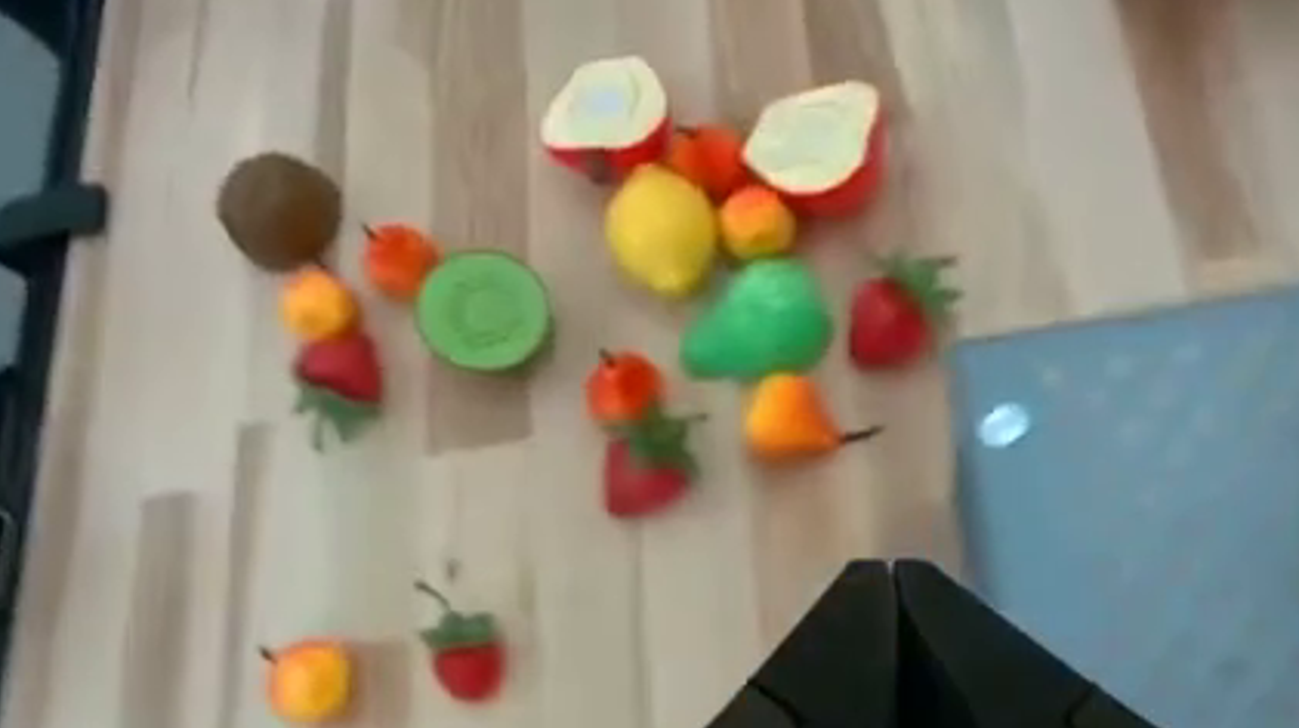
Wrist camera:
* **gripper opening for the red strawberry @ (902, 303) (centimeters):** 3.6
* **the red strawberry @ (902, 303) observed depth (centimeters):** 37.0
